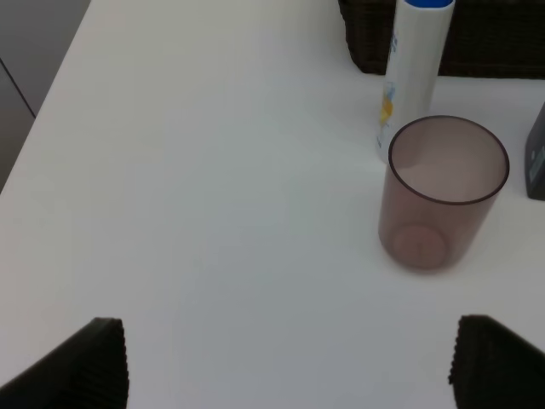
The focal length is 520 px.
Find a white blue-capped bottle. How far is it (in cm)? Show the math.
Position in the image: (413, 67)
Endpoints: (385, 76), (434, 83)
Size in the image = sqrt((434 - 385)**2 + (83 - 76)**2) = 49 px
Actual size ~ 3.3 cm
Distance from the camera = focal length * actual size / size in the image = 520 * 3.3 / 49 = 35.0 cm
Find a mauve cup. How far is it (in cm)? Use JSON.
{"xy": [442, 192], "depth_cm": 36.1}
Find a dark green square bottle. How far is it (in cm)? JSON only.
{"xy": [536, 158], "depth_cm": 38.3}
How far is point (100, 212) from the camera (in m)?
0.407
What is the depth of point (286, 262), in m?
0.372
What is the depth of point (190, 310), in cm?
35.5
